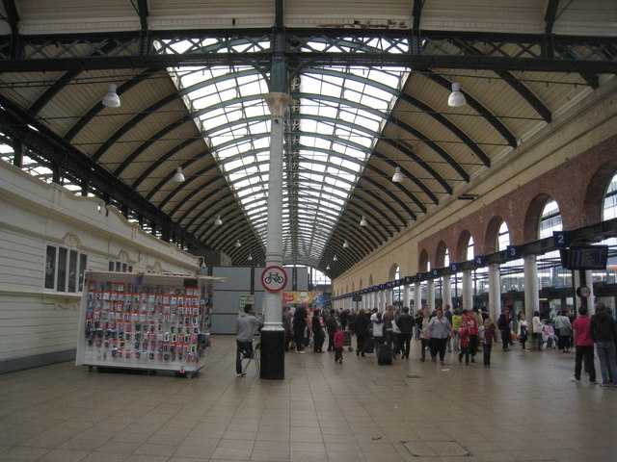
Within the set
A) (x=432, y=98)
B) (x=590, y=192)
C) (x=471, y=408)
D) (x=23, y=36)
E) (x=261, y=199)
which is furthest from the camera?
(x=261, y=199)

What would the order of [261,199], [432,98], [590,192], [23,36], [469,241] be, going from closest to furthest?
[23,36], [590,192], [432,98], [469,241], [261,199]

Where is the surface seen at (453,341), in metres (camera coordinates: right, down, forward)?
(5.23, 3.98, 18.09)

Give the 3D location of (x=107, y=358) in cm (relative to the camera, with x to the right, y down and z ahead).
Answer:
(-439, 279, 1098)

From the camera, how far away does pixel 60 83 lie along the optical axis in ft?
50.5

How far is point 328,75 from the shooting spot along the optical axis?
64.8ft

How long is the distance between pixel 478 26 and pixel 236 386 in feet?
32.8

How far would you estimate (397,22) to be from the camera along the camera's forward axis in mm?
12219

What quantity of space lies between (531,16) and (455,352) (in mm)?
10928

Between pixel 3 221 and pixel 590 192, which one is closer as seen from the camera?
pixel 3 221

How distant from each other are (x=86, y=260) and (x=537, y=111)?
1509cm

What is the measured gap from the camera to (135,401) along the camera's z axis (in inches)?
309

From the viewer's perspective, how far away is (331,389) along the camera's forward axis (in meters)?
9.70

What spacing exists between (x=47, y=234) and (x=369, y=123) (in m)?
15.5

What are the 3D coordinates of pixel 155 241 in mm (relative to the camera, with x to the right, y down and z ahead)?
(-7157, 474, 23531)

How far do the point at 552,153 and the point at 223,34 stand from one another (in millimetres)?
11317

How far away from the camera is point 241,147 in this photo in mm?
28125

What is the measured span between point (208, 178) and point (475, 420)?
25596mm

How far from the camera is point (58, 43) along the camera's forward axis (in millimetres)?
12594

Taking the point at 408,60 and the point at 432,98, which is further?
the point at 432,98

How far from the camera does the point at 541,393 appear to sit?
30.1 ft

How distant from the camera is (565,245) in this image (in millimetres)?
15008

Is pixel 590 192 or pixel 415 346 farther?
pixel 415 346
